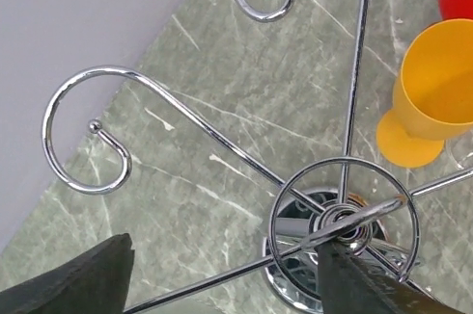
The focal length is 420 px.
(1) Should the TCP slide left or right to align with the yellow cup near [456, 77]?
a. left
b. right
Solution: b
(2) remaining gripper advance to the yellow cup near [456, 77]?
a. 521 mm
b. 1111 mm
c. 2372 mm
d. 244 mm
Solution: d
